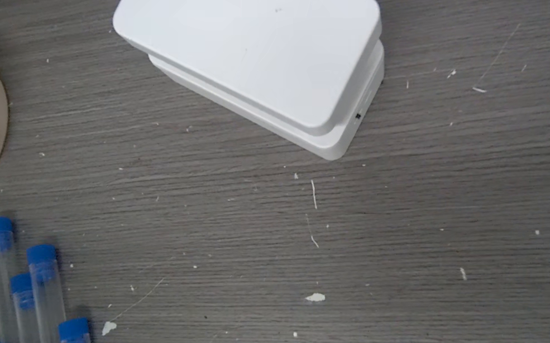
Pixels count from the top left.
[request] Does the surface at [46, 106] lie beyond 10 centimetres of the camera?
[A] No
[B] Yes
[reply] [B]
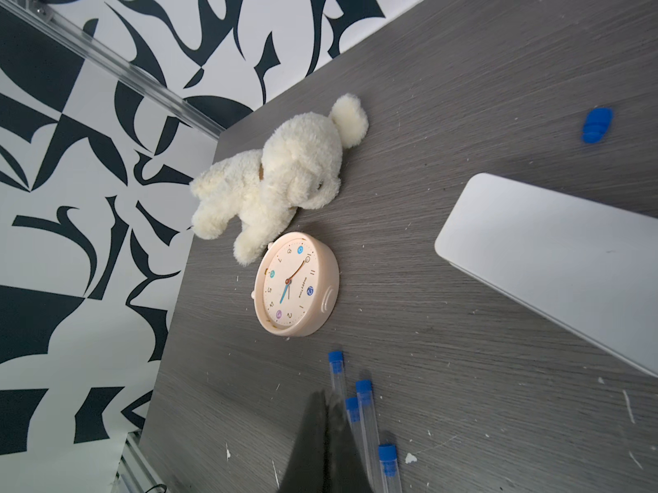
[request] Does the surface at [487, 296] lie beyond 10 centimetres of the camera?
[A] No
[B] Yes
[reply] [B]
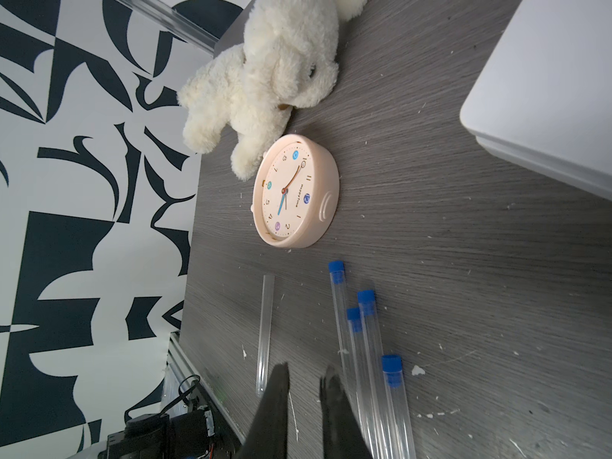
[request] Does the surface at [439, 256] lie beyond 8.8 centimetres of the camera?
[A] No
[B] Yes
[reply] [B]
